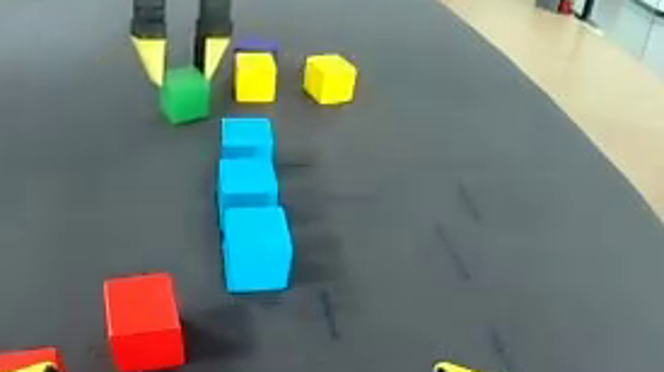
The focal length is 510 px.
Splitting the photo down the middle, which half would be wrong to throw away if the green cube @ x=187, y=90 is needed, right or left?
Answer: left
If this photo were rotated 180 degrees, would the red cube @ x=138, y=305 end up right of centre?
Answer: yes
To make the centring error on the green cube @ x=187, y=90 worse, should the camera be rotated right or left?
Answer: right
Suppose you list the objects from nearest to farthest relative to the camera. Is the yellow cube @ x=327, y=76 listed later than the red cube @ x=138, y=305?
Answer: yes
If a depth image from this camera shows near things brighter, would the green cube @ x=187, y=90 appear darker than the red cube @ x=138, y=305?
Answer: yes
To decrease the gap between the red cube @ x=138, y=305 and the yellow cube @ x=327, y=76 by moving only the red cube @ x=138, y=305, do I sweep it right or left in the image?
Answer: right
